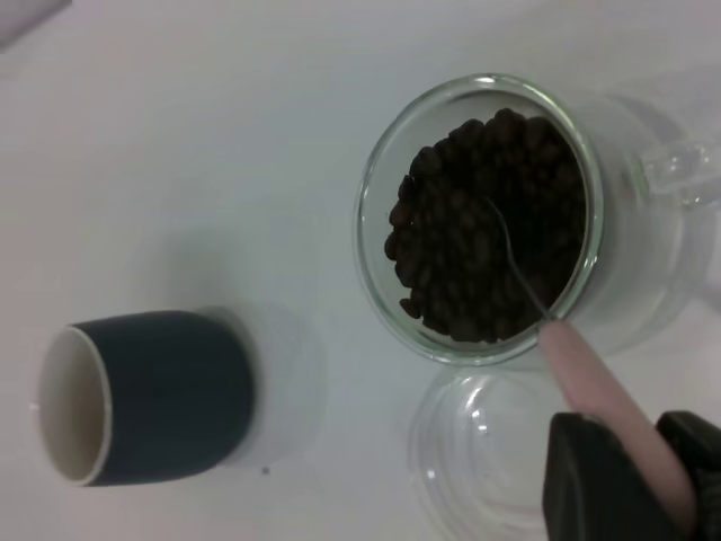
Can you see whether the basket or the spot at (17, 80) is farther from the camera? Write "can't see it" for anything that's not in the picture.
can't see it
What depth does the camera see the spot at (403, 488) at?
I'd say 31.7 cm.
How far is it from the spot at (27, 475) over to the spot at (604, 335)?
roughly 50.0 cm
Could you tell me how far apart the beans @ (473, 237) and the spot at (20, 497) really are? Write "can't see it" for anything that's not in the picture.
Roughly 52.1 cm in a straight line.
